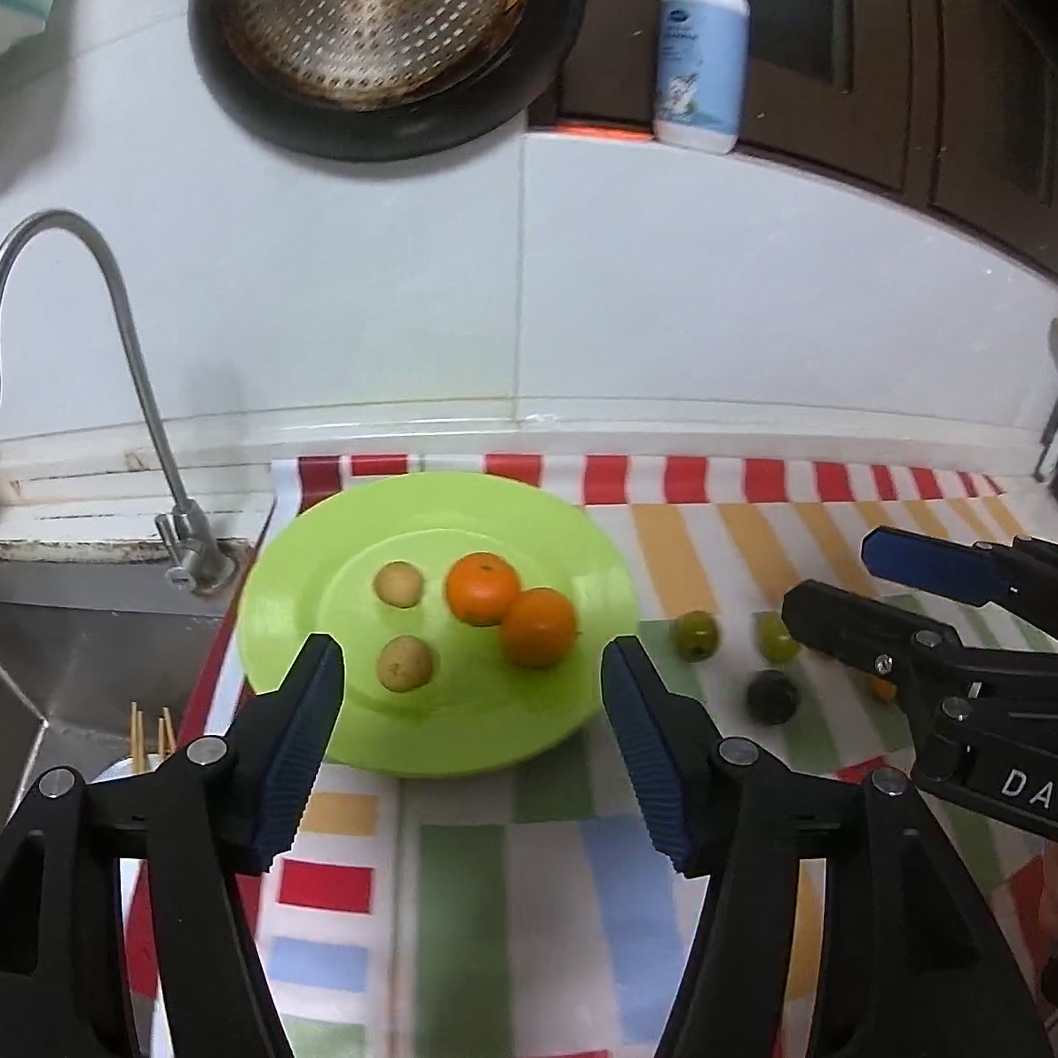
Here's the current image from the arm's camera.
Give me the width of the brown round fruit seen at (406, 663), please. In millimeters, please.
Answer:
27 millimeters or so.
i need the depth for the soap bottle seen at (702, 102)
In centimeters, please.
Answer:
Close to 25.4 centimeters.
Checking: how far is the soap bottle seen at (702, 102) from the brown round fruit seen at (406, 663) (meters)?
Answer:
Around 0.375 meters.
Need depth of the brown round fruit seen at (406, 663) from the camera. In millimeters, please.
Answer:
Estimated at 245 millimeters.
